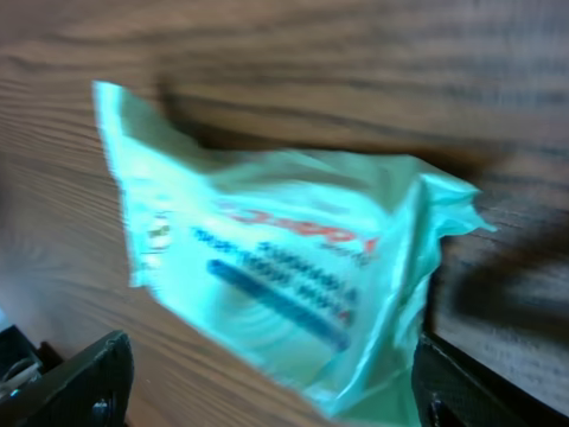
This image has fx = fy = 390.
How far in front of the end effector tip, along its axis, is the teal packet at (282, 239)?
1.9 centimeters
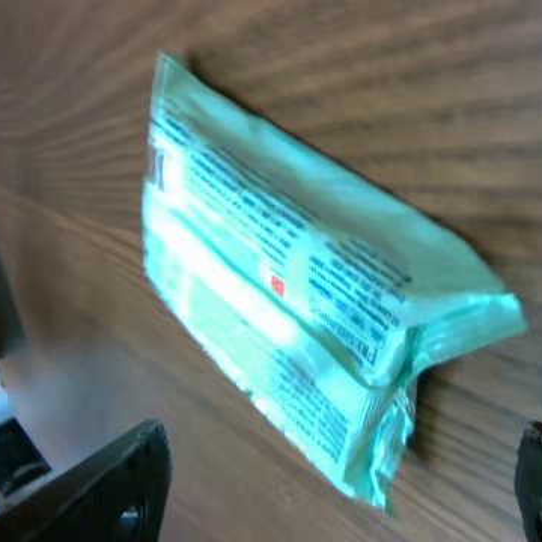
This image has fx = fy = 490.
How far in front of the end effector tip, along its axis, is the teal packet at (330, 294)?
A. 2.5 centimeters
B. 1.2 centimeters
A
